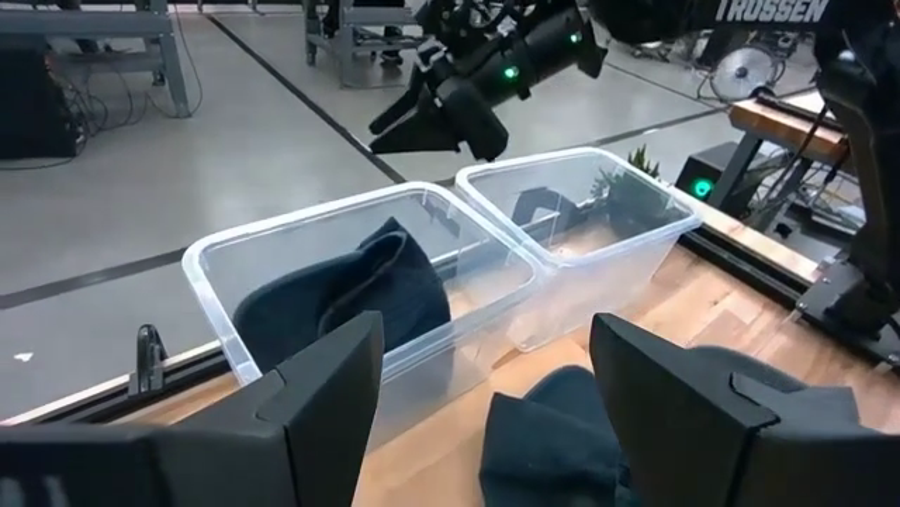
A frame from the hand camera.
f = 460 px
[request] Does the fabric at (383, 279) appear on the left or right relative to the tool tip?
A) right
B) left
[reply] B
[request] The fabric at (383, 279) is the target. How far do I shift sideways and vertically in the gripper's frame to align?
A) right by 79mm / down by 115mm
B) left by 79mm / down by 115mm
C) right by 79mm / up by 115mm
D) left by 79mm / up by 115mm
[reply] B
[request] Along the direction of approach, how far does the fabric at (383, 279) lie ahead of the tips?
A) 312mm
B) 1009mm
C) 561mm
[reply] A
